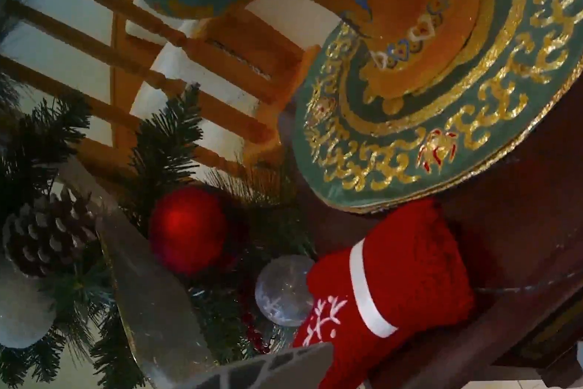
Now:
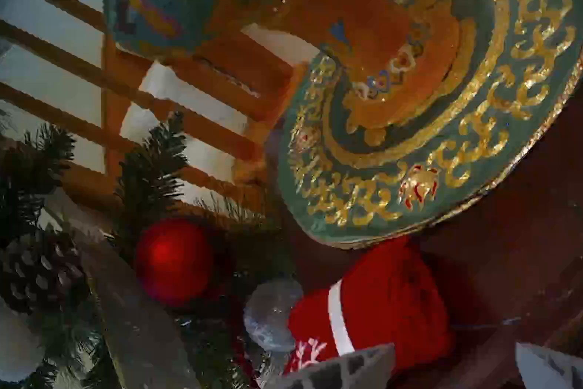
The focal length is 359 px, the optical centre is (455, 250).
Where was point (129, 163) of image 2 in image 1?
[144, 132]
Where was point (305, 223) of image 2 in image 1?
[321, 190]
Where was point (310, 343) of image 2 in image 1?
[329, 300]
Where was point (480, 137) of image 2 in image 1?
[500, 101]
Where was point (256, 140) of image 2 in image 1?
[266, 122]
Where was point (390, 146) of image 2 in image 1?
[409, 114]
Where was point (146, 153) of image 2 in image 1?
[162, 124]
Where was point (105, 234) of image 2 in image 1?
[119, 206]
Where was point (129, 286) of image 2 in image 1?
[142, 254]
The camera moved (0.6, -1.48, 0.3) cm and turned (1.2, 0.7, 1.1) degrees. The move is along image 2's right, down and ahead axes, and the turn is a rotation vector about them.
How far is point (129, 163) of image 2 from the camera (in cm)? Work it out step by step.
Same point in image 1: (144, 132)
Lens distortion: too large to triangulate
Depth ≈ 25.6 cm
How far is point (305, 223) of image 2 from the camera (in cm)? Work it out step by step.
Same point in image 1: (321, 190)
Lens distortion: small
Corrected for the turn = (321, 190) rotated by (-1.2, -0.7, -1.1) degrees = (315, 200)
Disparity in y = 200 - 223 = -23 px
Pixels from centre = 200 - 250 = -50 px
Depth = (focal length × move down - pixels from centre × move ahead) / disparity = (359 × (-1.48) - (-50) × 0.3) / (-23) = (-531.32 - (-15)) / (-23) = -516.32 / (-23) = 22.4 cm
